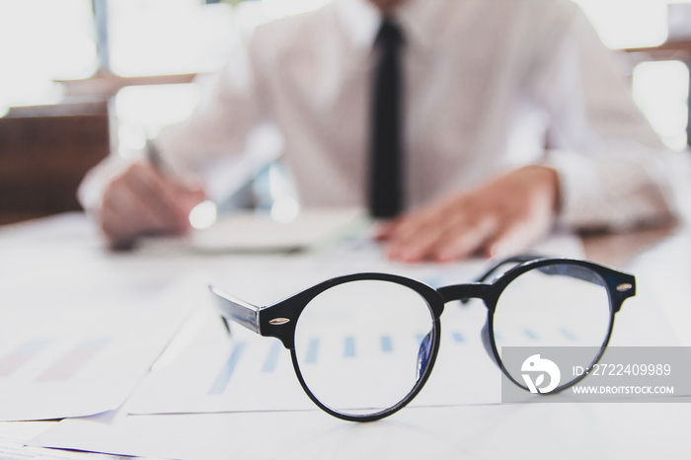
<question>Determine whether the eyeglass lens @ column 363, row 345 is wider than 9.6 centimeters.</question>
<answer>No.</answer>
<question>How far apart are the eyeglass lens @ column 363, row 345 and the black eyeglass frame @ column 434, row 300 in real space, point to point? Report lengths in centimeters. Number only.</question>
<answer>3.8</answer>
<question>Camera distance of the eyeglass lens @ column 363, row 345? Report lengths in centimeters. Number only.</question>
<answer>23.1</answer>
